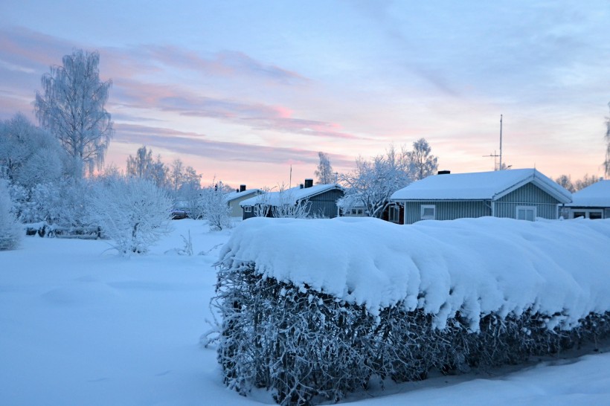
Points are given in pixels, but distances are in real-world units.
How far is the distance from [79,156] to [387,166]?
25280 millimetres

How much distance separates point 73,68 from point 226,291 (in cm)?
3905

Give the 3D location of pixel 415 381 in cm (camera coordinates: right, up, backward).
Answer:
(112, -182, -455)

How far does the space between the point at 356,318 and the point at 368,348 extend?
32cm

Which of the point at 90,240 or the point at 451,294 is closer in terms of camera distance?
the point at 451,294

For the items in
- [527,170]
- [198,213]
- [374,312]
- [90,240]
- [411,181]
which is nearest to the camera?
[374,312]

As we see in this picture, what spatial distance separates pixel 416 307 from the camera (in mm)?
4211

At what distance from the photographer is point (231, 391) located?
453cm

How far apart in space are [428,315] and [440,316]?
114mm

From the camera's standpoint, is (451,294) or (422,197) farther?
(422,197)

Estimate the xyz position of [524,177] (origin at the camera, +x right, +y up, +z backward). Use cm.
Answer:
(1052, 123, -2147)

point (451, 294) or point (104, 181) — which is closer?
point (451, 294)

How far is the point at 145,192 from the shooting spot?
17.9 m

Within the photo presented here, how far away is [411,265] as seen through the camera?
4.28 m

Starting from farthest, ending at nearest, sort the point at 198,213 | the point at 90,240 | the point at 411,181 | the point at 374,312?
the point at 198,213 > the point at 411,181 > the point at 90,240 > the point at 374,312

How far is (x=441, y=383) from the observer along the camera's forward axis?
4.65m

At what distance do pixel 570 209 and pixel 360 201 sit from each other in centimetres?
1499

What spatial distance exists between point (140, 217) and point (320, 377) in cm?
1480

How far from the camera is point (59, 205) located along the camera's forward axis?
30.3 m

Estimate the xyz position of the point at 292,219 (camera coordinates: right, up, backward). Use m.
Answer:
(-0.14, -0.20, -5.26)

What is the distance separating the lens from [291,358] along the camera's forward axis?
13.2 feet

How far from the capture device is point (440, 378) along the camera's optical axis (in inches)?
189

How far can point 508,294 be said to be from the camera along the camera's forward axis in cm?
471
